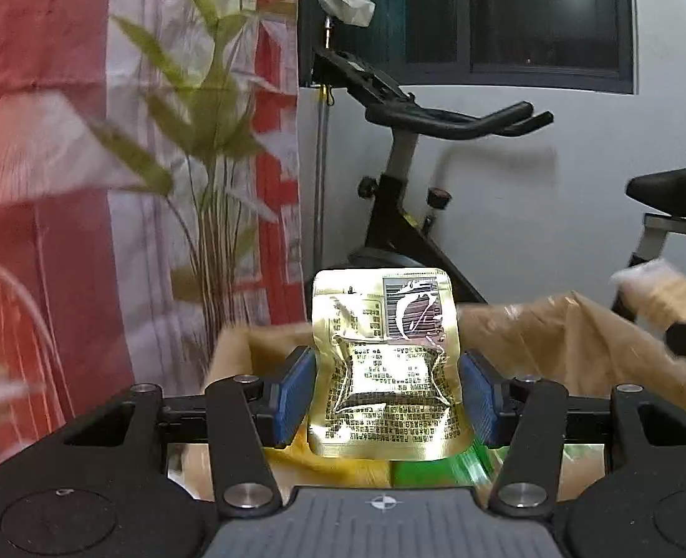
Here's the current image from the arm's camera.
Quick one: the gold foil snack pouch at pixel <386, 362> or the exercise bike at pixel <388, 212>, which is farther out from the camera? the exercise bike
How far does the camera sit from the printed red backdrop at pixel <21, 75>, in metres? 0.386 metres
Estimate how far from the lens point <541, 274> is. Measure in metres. 1.160 metres
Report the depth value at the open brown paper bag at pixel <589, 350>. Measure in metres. 0.345 metres
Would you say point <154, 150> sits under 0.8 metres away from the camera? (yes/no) yes
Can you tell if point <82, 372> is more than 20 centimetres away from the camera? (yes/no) yes
